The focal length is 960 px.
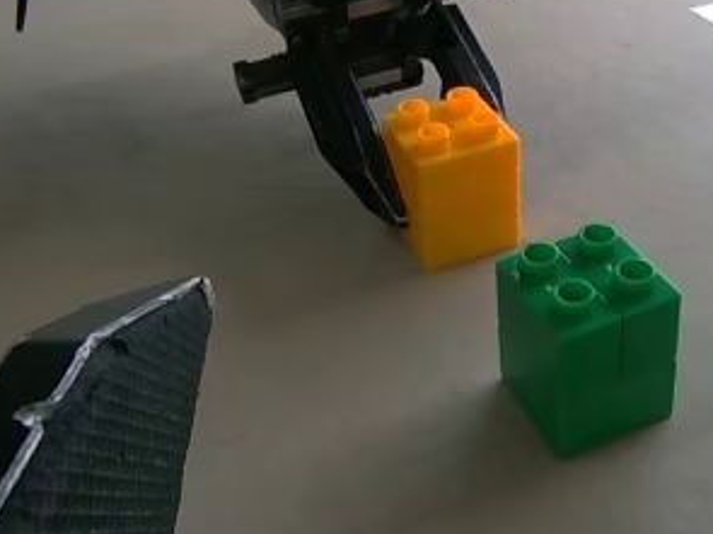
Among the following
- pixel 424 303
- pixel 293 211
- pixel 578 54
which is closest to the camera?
pixel 424 303

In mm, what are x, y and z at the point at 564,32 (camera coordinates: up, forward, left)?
(98, 389, -87)

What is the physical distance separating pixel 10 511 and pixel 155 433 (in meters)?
0.023

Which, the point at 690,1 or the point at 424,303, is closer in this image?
the point at 424,303

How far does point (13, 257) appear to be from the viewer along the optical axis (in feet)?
1.020

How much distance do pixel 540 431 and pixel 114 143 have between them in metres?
0.210

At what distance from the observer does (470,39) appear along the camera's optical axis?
31.0 cm

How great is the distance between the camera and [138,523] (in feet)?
0.278

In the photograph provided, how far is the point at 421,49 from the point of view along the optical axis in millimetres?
315

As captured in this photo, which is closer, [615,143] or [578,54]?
[615,143]

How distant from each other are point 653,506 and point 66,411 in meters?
0.159

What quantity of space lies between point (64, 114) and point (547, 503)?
0.262 meters

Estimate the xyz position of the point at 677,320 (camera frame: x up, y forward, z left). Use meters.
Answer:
(-0.012, 0.203, -0.070)

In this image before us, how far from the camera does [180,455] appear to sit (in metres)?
0.098

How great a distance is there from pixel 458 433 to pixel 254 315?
0.238 feet

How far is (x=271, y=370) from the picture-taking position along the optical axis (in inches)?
9.92

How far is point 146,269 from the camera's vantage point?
0.294 metres

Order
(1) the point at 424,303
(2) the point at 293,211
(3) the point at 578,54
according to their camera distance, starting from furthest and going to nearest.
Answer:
1. (3) the point at 578,54
2. (2) the point at 293,211
3. (1) the point at 424,303

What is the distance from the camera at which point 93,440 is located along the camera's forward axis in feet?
0.250

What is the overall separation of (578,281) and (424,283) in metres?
0.073

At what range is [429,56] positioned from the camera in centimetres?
31.7

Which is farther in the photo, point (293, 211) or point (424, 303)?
point (293, 211)

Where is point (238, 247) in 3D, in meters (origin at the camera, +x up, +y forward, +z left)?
(0.006, 0.298, 0.035)
